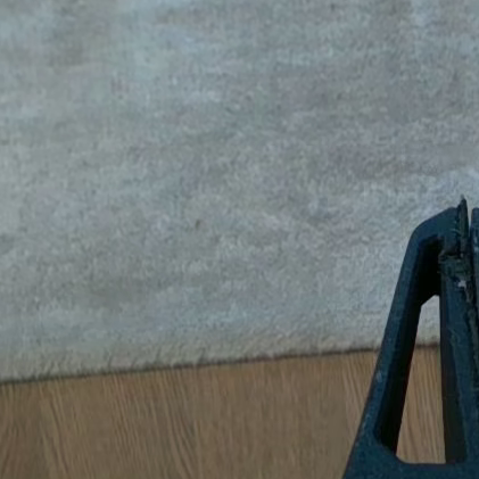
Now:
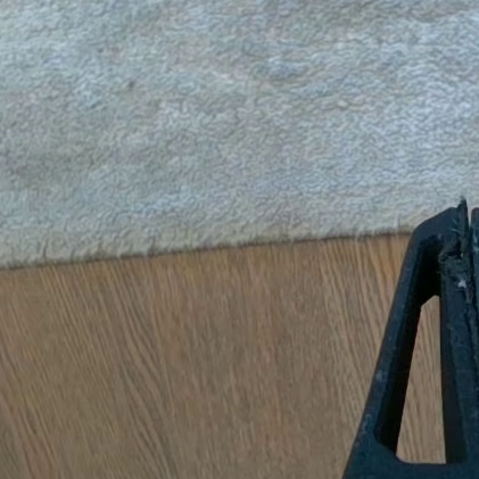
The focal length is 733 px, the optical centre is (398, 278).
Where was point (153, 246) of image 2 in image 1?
[202, 356]
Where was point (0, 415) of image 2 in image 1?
out of view
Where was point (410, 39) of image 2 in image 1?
[420, 189]
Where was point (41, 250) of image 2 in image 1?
[107, 359]
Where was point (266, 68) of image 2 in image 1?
[306, 211]
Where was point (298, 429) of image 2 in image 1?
out of view
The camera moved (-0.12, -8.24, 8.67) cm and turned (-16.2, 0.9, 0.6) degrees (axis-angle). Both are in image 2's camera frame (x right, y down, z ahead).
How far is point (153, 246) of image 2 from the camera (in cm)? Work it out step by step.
Match in image 1: (202, 356)
Lens distortion: small
Without the rotation = (202, 356) rotated by (16.2, -0.9, -0.6) degrees = (187, 149)
Shift in y = 149 − 246 = -97 px
Pixels from centre = 149 − 278 = -129 px
Depth = (focal length × move down − pixels from centre × move ahead) / shift = (733 × (-8.24) − (-129) × 8.67) / (-97) = (-6039.92 − (-1118.43)) / (-97) = -4921.49 / (-97) = 50.7 cm
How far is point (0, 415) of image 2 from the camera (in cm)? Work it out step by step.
Match in image 1: out of view, so can't triangulate
Depth ≈ 56.6 cm
